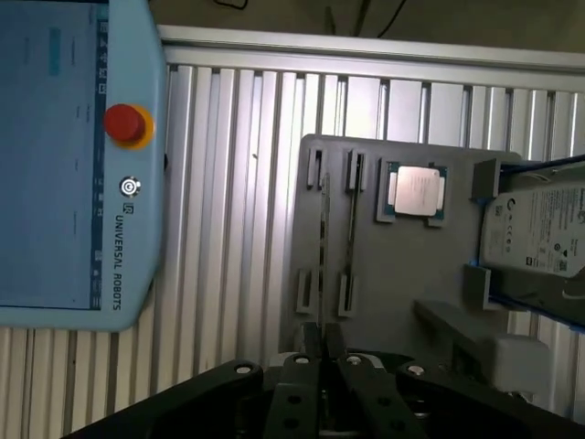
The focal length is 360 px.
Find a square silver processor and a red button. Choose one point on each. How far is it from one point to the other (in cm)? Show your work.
Square silver processor: at (415, 187), depth ≈ 31.8 cm
Red button: at (122, 121), depth ≈ 27.9 cm
Offset in the image plane ≈ 24.6 cm
Depth offset = 31.8 − 27.9 = 3.9 cm
Distance = √(offset in the image plane² + depth offset²) = √(24.6² + 3.9²) = 24.9 cm
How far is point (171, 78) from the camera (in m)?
0.343
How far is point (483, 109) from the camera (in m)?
0.340
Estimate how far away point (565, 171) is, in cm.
23.4
